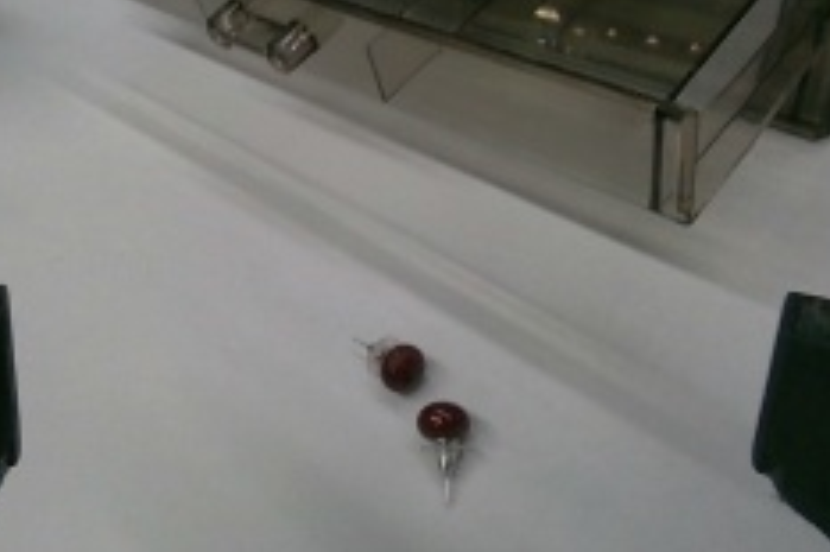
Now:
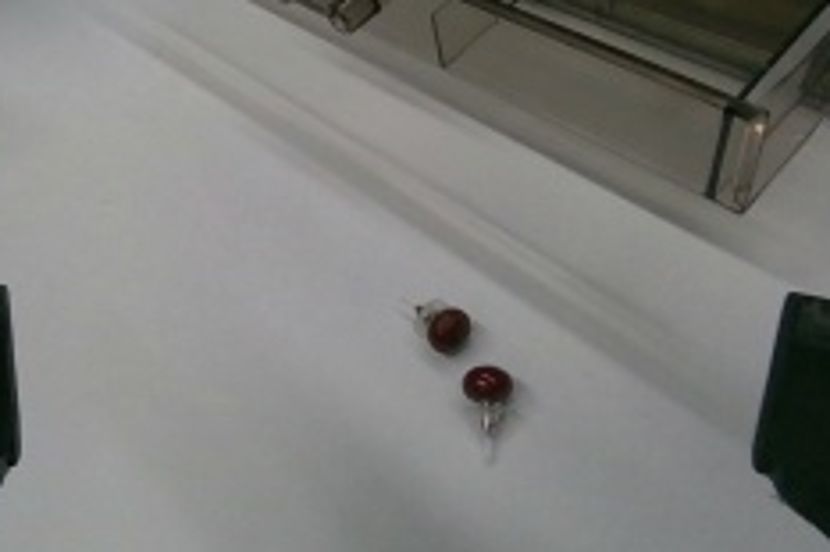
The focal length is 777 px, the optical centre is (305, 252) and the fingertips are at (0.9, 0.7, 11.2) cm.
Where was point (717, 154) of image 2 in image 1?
[655, 163]
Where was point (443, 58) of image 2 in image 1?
[384, 92]
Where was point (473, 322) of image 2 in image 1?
[427, 358]
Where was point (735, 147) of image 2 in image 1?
[670, 153]
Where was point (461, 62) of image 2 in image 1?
[403, 94]
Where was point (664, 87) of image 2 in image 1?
[597, 98]
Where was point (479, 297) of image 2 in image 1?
[434, 332]
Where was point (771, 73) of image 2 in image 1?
[701, 75]
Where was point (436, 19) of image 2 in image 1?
[372, 51]
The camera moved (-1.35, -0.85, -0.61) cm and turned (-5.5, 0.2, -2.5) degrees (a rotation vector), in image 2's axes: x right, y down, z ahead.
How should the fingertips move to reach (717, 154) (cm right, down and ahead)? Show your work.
Match in image 1: (655, 163)
Lens distortion: small
With the camera's turn undone = (655, 163) rotated by (5.5, -0.2, 2.5) degrees = (662, 102)
Disparity in x = 662 − 717 = -55 px
Pixels from centre = 662 − 305 = 357 px
Depth = (focal length × move right − pixels from centre × move ahead) ÷ disparity = (777 × (-1.35) − 357 × (-0.61)) ÷ (-55) = (-1048.95 − (-217.77)) ÷ (-55) = -831.18 ÷ (-55) = 15.1 cm
Right of the camera = (x − centre x) × depth ÷ focal length = (717 − 305) × 15.1 ÷ 777 = 8.0 cm
Down from the camera = (y − centre y) × depth ÷ focal length = (154 − 252) × 15.1 ÷ 777 = -1.9 cm
Offset = (right, down, depth) − fingertips = (8.0, -1.9, 15.1) − (0.9, 0.7, 11.2) = (7.1, -2.6, 3.9) cm
Between the fingers? no
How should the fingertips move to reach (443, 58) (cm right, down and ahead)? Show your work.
Match in image 1: (384, 92)
Lens distortion: small
With the camera's turn undone = (384, 92) rotated by (5.5, -0.2, 2.5) degrees = (392, 16)
Disparity in x = 392 − 443 = -51 px
Pixels from centre = 392 − 305 = 87 px
Depth = (focal length × move right − pixels from centre × move ahead) ÷ disparity = (777 × (-1.35) − 87 × (-0.61)) ÷ (-51) = (-1048.95 − (-53.07)) ÷ (-51) = -995.88 ÷ (-51) = 19.5 cm
Right of the camera = (x − centre x) × depth ÷ focal length = (443 − 305) × 19.5 ÷ 777 = 3.5 cm
Down from the camera = (y − centre y) × depth ÷ focal length = (58 − 252) × 19.5 ÷ 777 = -4.9 cm
Offset = (right, down, depth) − fingertips = (3.5, -4.9, 19.5) − (0.9, 0.7, 11.2) = (2.6, -5.6, 8.3) cm
Between the fingers? no
